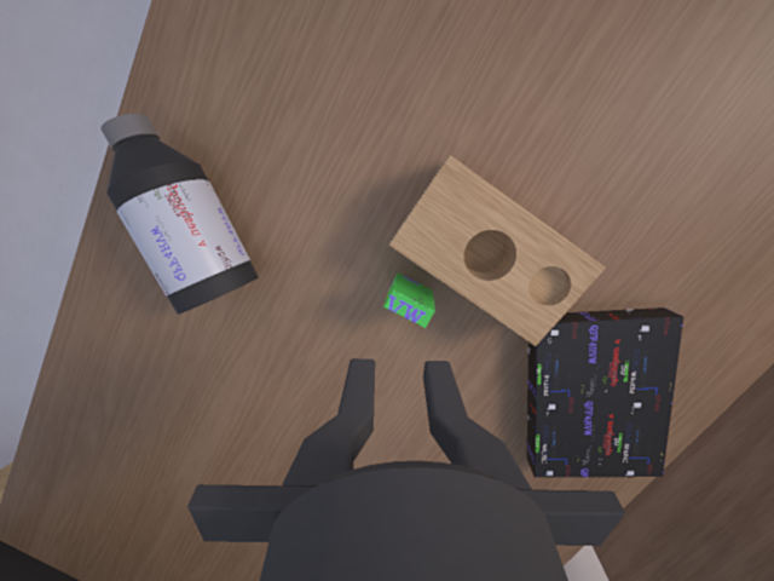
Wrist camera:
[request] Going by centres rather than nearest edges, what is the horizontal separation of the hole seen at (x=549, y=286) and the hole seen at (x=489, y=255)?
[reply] 4.2 centimetres
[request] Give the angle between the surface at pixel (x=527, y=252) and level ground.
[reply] 0 deg
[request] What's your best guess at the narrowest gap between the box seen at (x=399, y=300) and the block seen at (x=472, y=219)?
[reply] 1.8 centimetres
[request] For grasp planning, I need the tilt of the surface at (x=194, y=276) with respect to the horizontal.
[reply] 18 deg
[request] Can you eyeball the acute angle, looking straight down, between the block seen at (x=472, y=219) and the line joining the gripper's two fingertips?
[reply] 32 deg
